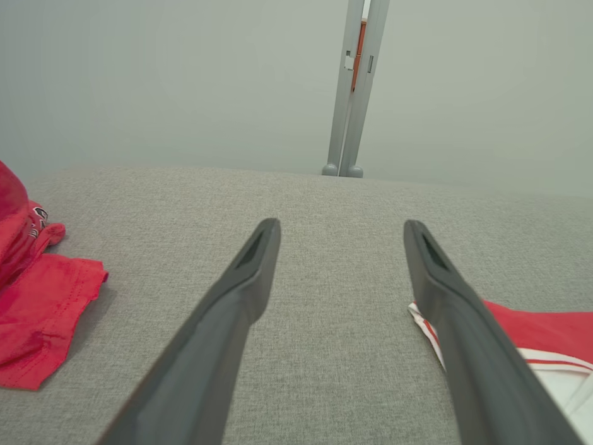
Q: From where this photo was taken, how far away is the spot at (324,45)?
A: 24.6 in
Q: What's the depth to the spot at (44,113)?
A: 26.9 in
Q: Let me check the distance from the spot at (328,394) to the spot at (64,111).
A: 30.9 in
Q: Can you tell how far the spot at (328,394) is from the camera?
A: 7.8 in
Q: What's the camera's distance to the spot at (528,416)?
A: 1.9 in
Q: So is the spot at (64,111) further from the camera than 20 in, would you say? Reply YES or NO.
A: YES
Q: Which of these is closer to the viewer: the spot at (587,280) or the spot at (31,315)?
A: the spot at (31,315)
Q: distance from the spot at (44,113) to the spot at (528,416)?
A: 35.2 in
